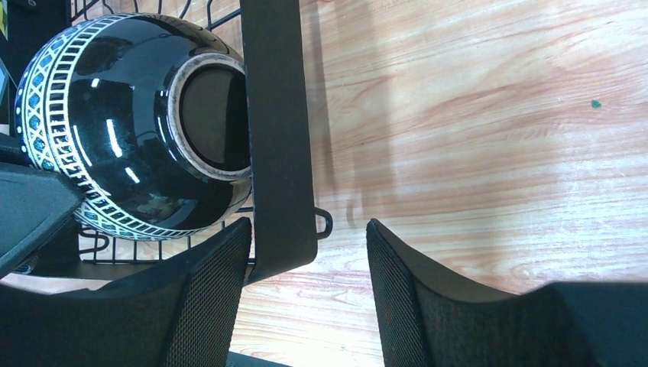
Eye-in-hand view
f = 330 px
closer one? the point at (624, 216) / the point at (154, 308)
The point at (154, 308)
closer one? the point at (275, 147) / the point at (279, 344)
The point at (275, 147)
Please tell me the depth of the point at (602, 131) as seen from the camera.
14.4cm
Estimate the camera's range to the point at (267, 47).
14.4cm
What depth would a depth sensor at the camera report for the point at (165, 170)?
12.8cm
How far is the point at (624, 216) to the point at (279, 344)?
21.8cm
